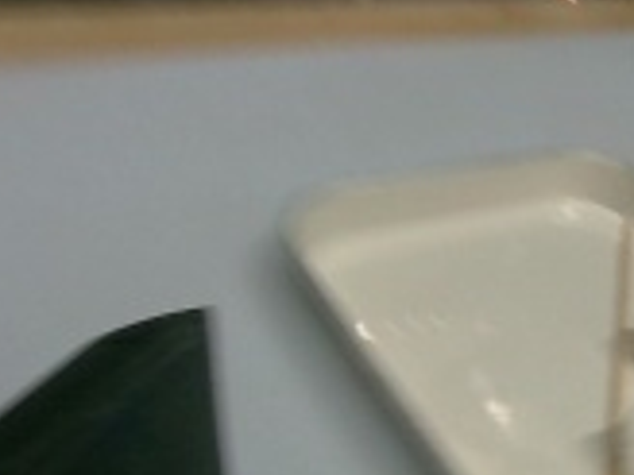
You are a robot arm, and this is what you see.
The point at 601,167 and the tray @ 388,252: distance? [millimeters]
99 mm

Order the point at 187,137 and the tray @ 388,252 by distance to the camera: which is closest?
The tray @ 388,252

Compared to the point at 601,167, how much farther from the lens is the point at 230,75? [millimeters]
62 mm

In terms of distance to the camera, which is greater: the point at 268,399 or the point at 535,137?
The point at 535,137

